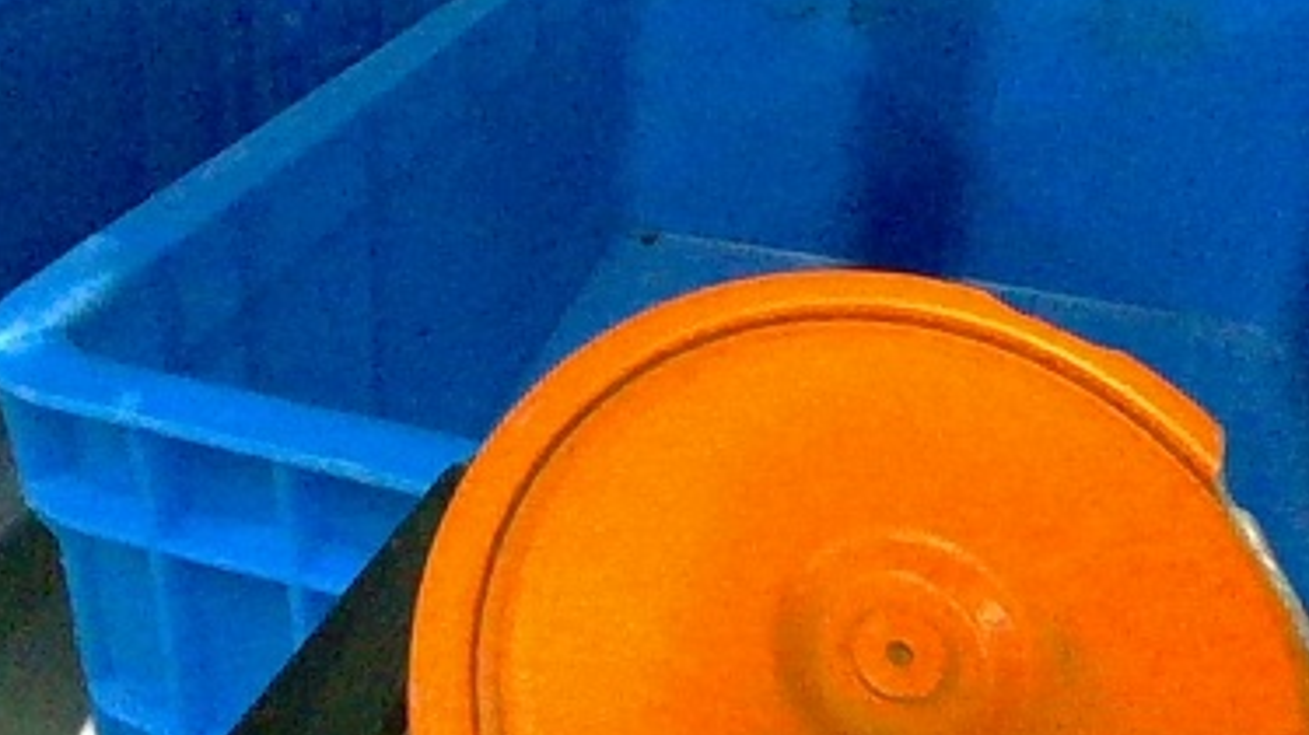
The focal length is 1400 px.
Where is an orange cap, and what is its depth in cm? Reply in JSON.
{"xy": [859, 645], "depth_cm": 6.4}
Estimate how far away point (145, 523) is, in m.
0.245
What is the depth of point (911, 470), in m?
0.068
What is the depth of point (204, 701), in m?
0.263
